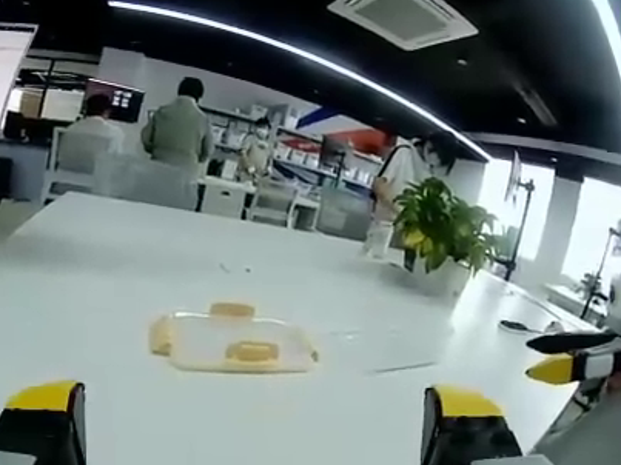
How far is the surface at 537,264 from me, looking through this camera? 395.5 cm
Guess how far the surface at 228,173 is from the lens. 572.5 cm
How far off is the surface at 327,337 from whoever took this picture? 46.9 cm
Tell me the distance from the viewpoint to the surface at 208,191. 310.3 cm
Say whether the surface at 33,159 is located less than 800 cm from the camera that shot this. Yep
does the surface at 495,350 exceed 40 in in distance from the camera Nope
